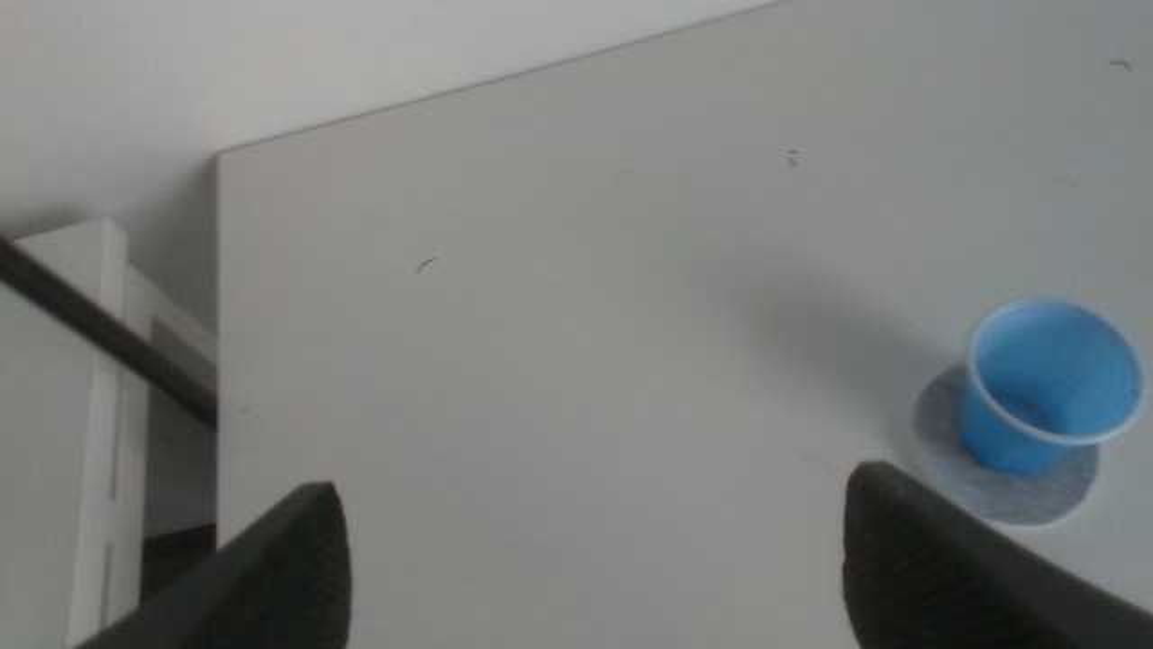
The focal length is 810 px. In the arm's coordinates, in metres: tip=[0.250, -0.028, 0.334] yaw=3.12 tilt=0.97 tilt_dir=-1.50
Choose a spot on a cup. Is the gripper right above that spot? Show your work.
Cup: at (1042, 393)
Spot straight below the gripper: below the image
Error right in the image: about 0.188 m
Error up in the image: about 0.147 m
Image right, in the arm's axes = (cos(yaw), sin(yaw)) = (cos(3.12), sin(3.12)) = (-1.000, 0.022)
Image up, in the arm's axes = (-sin(yaw), cos(yaw)) = (-0.022, -1.000)
Move = error right * image right + error up * image up = 0.188 * (-1.000, 0.022) + 0.147 * (-0.022, -1.000) = (-0.191, -0.143) m
Target = tip + move = (0.250, -0.028) + (-0.191, -0.143) = (0.059, -0.171) m
Distance to move = sqrt((-0.191)^2 + (-0.143)^2) = 0.239 m
Lined up (within 0.02 m)? 0.239 >= 0.02, so no
